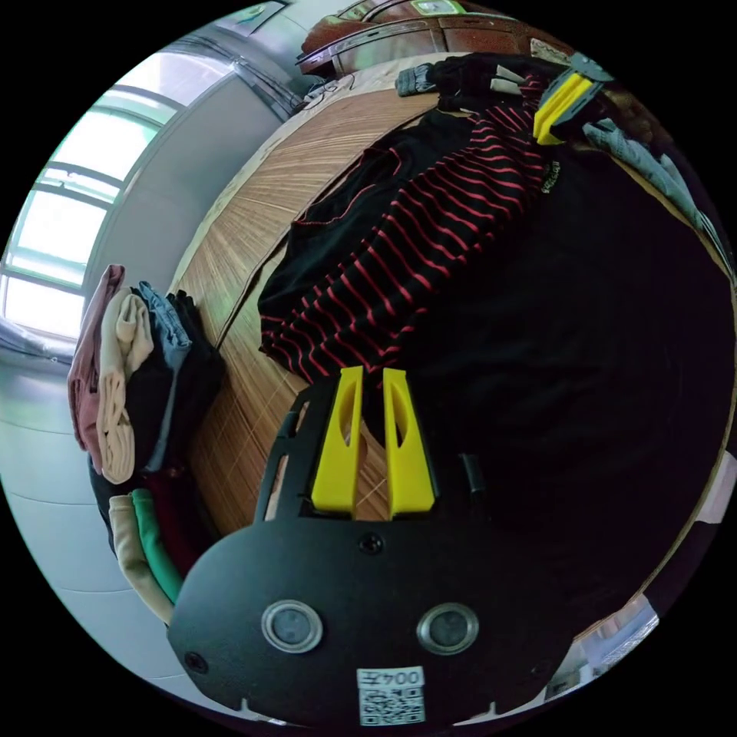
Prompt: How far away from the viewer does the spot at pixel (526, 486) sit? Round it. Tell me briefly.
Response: Approximately 0.13 m.

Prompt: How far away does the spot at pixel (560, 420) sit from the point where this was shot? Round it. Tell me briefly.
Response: 0.13 m, roughly.

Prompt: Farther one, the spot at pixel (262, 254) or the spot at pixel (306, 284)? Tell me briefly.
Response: The spot at pixel (262, 254) is further.

